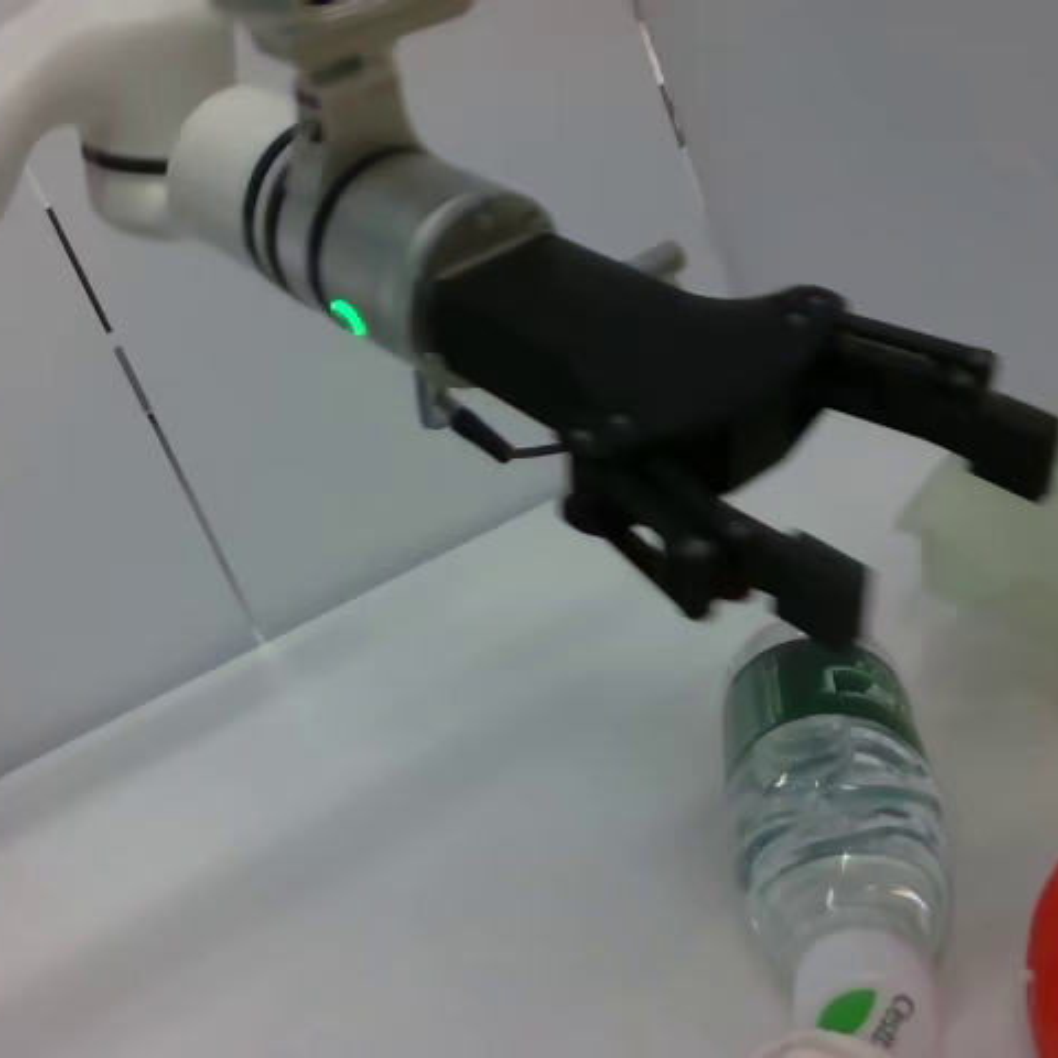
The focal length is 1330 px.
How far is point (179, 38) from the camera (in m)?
0.451
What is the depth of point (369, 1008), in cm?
45.5
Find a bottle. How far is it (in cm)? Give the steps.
Pixel: (832, 794)
Opposite edges: (738, 859), (943, 828)
Size in pixels = √((943 - 738)² + (859 - 828)²) = 207 px
Physical size ≈ 5.5 cm
Depth = focal length · physical size / size in pixels = 1330 · 5.5 / 207 = 35.3 cm
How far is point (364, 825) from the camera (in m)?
0.584
